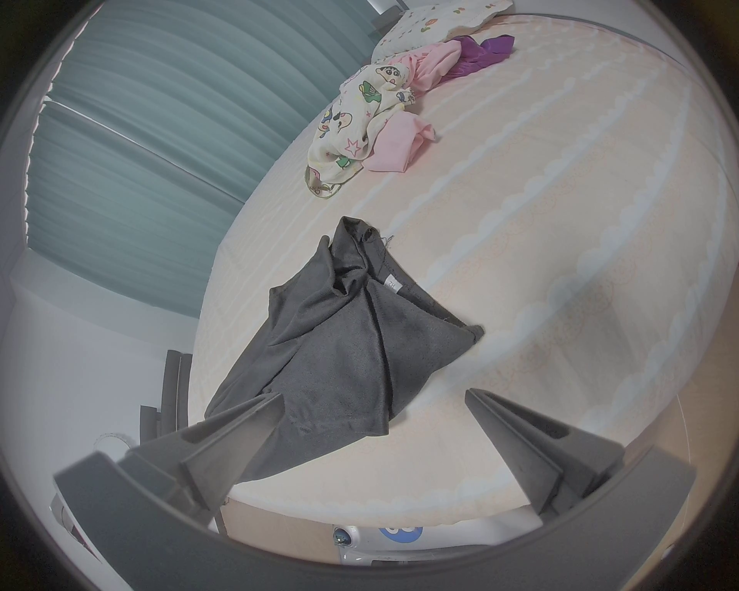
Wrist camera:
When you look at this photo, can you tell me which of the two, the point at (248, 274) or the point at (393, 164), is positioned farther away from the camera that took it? point at (248, 274)
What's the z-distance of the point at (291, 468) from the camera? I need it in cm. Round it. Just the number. 17
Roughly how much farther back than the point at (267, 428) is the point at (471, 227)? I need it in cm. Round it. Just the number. 8
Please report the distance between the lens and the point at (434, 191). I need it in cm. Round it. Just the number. 19
